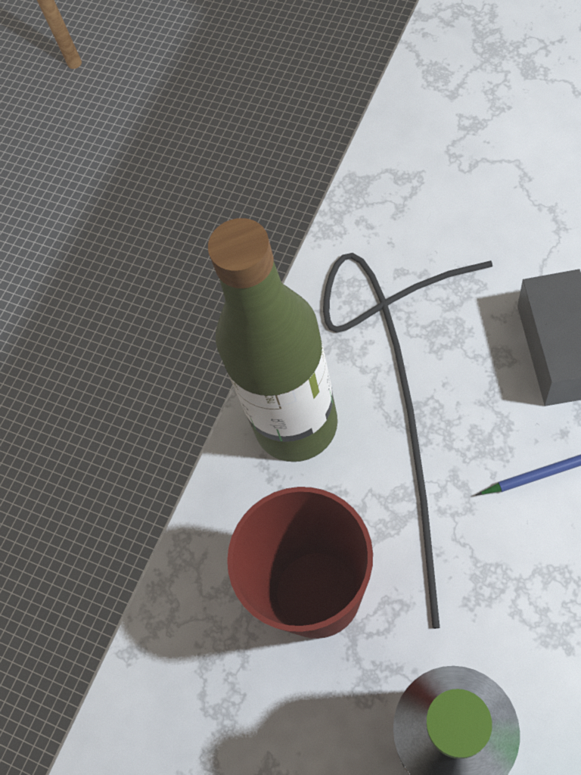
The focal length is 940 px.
Operator: distance from camera to the block at 554,333? Tell me briefly.
Robot: Somewhere near 62.8 cm.
Operator: Q: distance between the bottle at 455,725 and the block at 554,333? Tell me briefly.
Robot: About 28.9 cm.
Operator: Give me the depth of the point at 250,583. Tell me briefly.
Robot: Somewhere near 56.0 cm.
Operator: Between the point at 266,292 and the point at 250,583, how far is it? Tell me briefly.
Robot: About 18.3 cm, straight-line.
Operator: What's the distance from my viewpoint to the bottle at 455,725? Tell me briefly.
Robot: The depth is 43.7 cm.
Operator: From this vantage point, how far off is the point at 171,379? Tell me briefly.
Robot: About 151.0 cm from the camera.
Operator: Give the 3D distance separating the point at 437,502 and the point at 171,379. Tell me briefly.
Robot: Around 92.9 cm.
